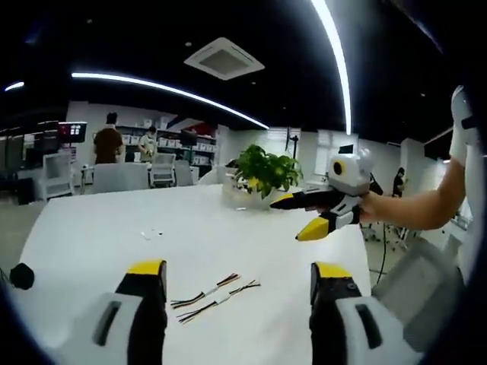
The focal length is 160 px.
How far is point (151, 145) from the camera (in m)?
3.711
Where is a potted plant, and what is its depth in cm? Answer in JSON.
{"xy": [264, 172], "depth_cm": 77.8}
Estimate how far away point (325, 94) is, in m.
2.751
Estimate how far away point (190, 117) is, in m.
5.523
